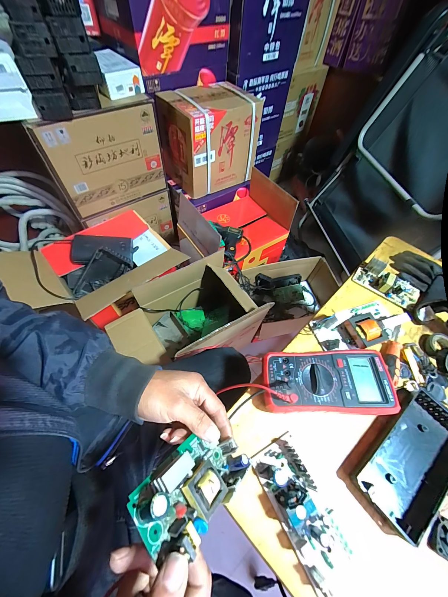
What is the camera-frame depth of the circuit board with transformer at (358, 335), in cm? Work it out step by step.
Opposite edges: (317, 340), (408, 314)
Actual span parallel to the image plane ≈ 17.1 cm
Apparent span = √((408 − 317)² + (340 − 314)²) = 95 px
Focal length ≈ 230 px
Depth = focal length × actual span / apparent span = 230 × 17.1 / 95 = 41.4 cm
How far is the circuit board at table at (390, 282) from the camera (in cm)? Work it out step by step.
Opposite edges: (359, 266), (417, 298)
Actual span parallel to the image plane ≈ 13.9 cm
Apparent span = √((417 − 359)² + (298 − 266)²) = 66 px
Depth = focal length × actual span / apparent span = 230 × 13.9 / 66 = 48.4 cm
